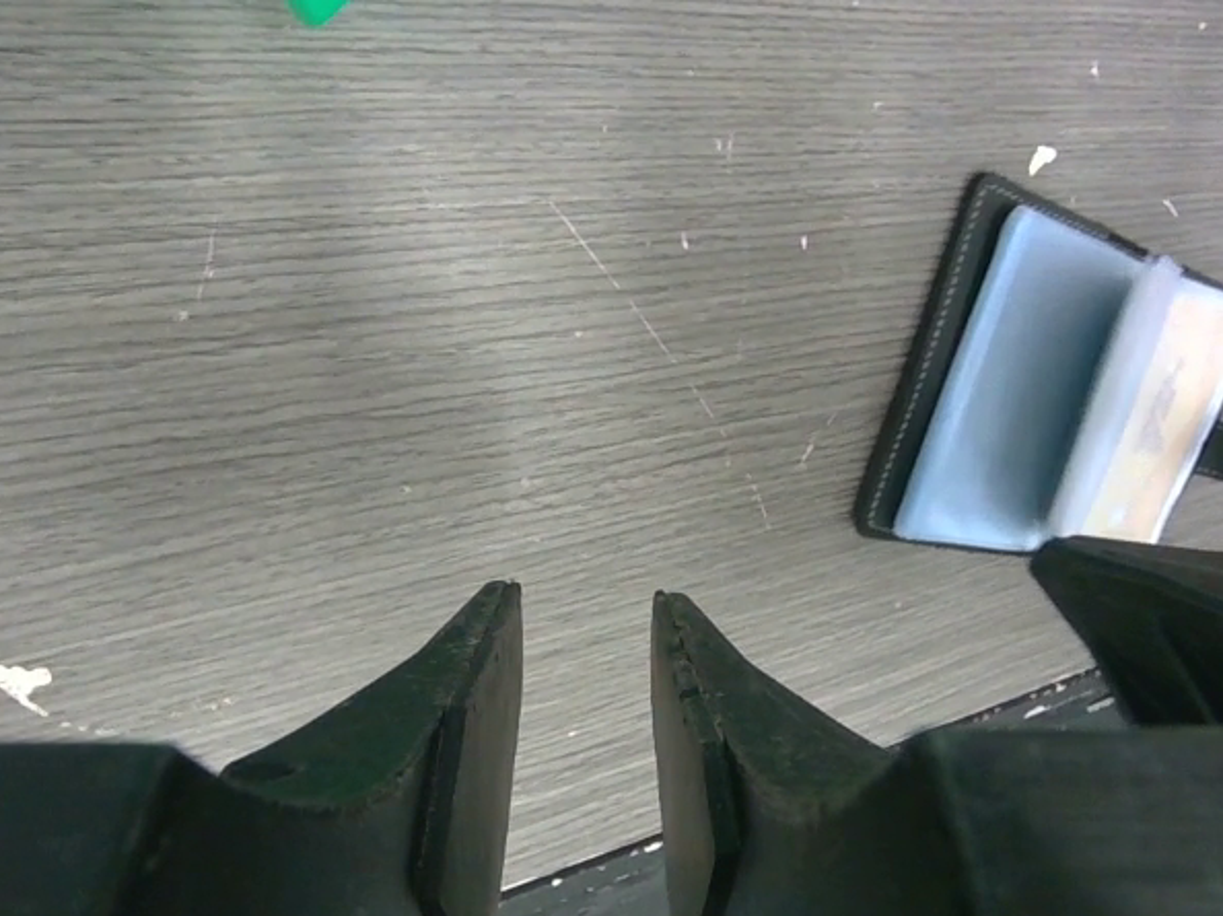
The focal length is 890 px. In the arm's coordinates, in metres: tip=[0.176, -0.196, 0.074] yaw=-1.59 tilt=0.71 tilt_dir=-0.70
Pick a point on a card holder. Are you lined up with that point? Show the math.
Card holder: at (1018, 453)
Spot straight below the gripper: (455, 497)
Error right in the picture ≈ 0.180 m
Error up in the picture ≈ -0.013 m (measured in the arm's xy plane; from this camera angle, the point appears above the landing spot)
Picture right, in the arm's axes = (cos(yaw), sin(yaw)) = (cos(-1.59), sin(-1.59)) = (-0.019, -1.000)
Picture up, in the arm's axes = (-sin(yaw), cos(yaw)) = (1.000, -0.019)
Move = error right × picture right + error up × picture up = 0.180 × (-0.019, -1.000) + (-0.013) × (1.000, -0.019) = (-0.016, -0.180) m
Target = tip + move = (0.176, -0.196) + (-0.016, -0.180) = (0.160, -0.376) m
Length of the move = √((-0.016)² + (-0.180)²) = 0.181 m
Lined up (within 0.02 m)? 0.181 ≥ 0.02, so no
